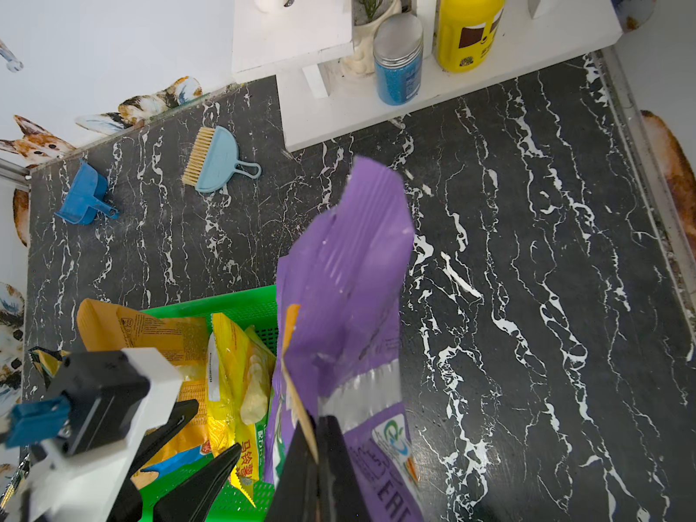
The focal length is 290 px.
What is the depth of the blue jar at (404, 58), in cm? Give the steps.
Real size ≈ 6.0 cm
Edge pixels: (374, 58), (422, 58)
Apparent size = 422 - 374 = 48 px
Depth = focal length × real size / apparent size = 290 × 6.0 / 48 = 36.2 cm
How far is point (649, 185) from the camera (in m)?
0.359
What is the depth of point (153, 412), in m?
0.188
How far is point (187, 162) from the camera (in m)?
0.578
